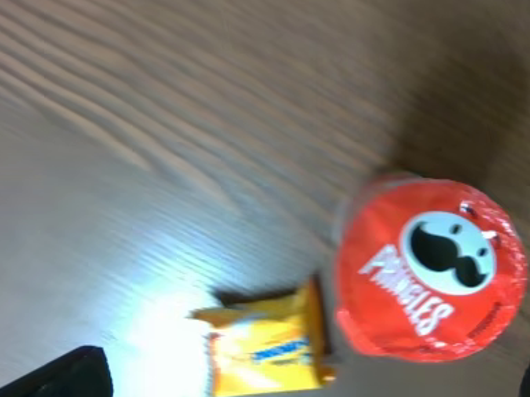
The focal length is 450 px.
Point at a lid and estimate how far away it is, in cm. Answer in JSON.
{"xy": [429, 257], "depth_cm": 16.8}
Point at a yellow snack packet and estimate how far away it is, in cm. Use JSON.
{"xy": [268, 337], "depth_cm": 24.6}
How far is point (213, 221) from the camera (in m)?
0.269
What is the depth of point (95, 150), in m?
0.268
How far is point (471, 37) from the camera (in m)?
0.250
